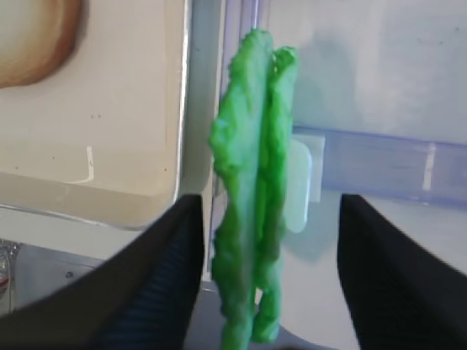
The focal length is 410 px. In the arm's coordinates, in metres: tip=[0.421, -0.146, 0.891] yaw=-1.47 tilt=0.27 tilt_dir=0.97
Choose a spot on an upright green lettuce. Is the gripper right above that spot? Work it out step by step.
Upright green lettuce: at (252, 193)
Where the gripper would land: (271, 250)
Offset right in the image ≈ -0.004 m
Offset up in the image ≈ 0.019 m
Image right, in the arm's axes = (cos(yaw), sin(yaw)) = (cos(-1.47), sin(-1.47)) = (0.101, -0.995)
Image up, in the arm's axes = (-sin(yaw), cos(yaw)) = (0.995, 0.101)
Move = offset right × image right + offset up × image up = -0.004 × (0.101, -0.995) + 0.019 × (0.995, 0.101) = (0.019, 0.006) m
Goal = tip + move = (0.421, -0.146) + (0.019, 0.006) = (0.440, -0.140) m
Distance to move = √(0.019² + 0.006²) = 0.01992 m
Lined up (within 0.02 m)? 0.01992 < 0.02, so yes
